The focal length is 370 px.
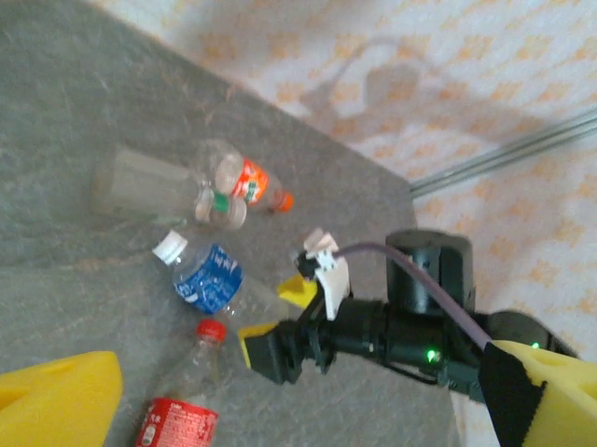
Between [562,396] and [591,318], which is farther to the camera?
[591,318]

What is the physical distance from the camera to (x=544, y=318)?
71.1 centimetres

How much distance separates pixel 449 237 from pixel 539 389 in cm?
25.5

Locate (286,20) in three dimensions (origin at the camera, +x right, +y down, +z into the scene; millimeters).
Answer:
(-9, -269, 479)

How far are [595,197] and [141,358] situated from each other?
32.26 inches

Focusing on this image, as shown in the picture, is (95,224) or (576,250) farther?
(576,250)

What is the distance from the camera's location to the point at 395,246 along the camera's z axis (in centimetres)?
30.7

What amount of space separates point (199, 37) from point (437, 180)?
653 mm

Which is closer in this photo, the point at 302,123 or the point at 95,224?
the point at 95,224

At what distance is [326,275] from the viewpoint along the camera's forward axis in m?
0.344

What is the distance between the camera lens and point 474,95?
0.643 metres

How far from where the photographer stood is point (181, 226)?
1.394ft

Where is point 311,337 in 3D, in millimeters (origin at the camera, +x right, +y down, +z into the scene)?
(16, 105, 340)

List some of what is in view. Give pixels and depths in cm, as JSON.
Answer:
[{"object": "red-labelled bottle", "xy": [182, 410], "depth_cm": 30.8}, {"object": "blue-labelled bottle", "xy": [210, 277], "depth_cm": 36.5}]

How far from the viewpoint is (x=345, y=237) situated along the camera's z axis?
660 mm

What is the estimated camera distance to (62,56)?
38.5 centimetres

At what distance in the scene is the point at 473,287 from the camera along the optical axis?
319mm

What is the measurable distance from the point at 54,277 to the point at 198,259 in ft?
0.410
